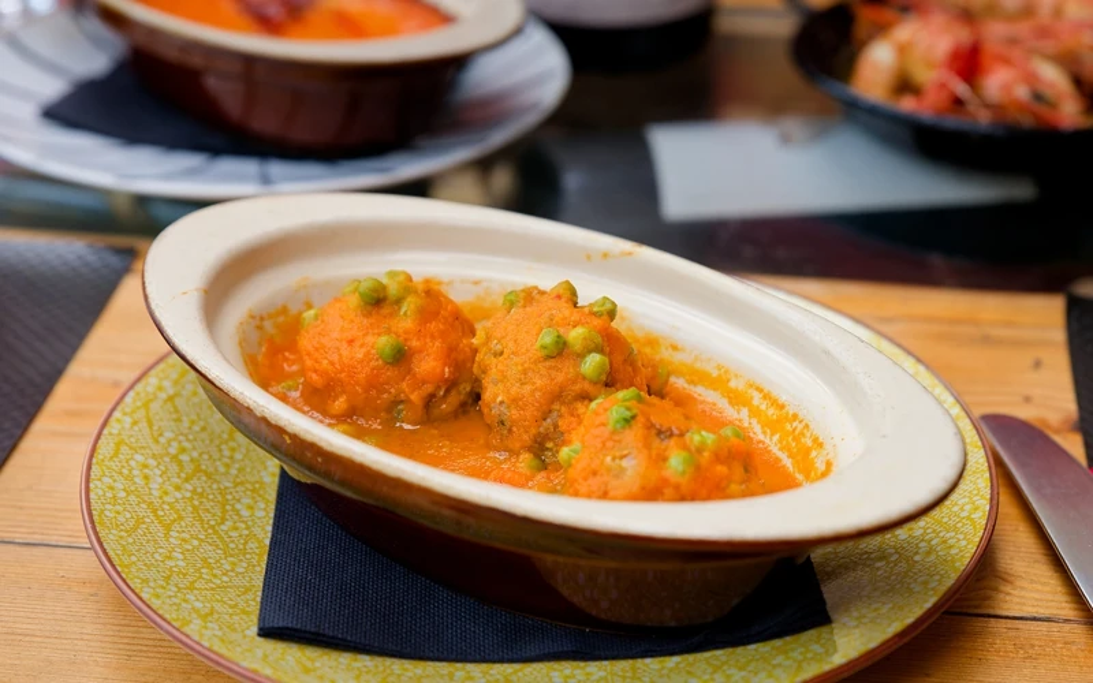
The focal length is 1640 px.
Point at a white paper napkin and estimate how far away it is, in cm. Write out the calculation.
Pixel: (806, 174)
Endpoints: (653, 163), (1036, 190)
Span in pixels = √((1036 − 653)² + (190 − 163)²) = 384 px
Actual span ≈ 16.6 cm
Depth = focal length × actual span / span in pixels = 1640 × 16.6 / 384 = 70.9 cm
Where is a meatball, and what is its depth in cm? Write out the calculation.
Pixel: (651, 454)
Endpoints: (563, 447), (746, 463)
Span in pixels = √((746 − 563)² + (463 − 447)²) = 184 px
Actual span ≈ 4.0 cm
Depth = focal length × actual span / span in pixels = 1640 × 4.0 / 184 = 35.7 cm
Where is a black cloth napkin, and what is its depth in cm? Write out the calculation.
Pixel: (463, 624)
Endpoints: (263, 588), (828, 620)
Span in pixels = √((828 − 263)² + (620 − 588)²) = 566 px
Actual span ≈ 13.1 cm
Depth = focal length × actual span / span in pixels = 1640 × 13.1 / 566 = 38.0 cm
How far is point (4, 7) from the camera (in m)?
0.899
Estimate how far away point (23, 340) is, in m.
0.514
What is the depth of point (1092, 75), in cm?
71.9
